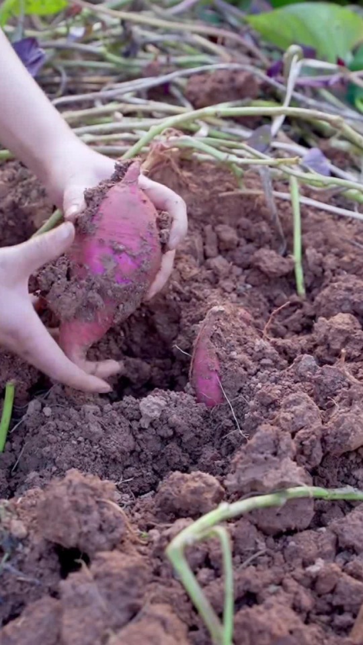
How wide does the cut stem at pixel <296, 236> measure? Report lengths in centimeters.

0.6 centimetres

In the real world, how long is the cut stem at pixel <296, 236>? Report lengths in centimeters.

11.2 centimetres

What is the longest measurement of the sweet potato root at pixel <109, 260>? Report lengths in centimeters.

16.8 centimetres

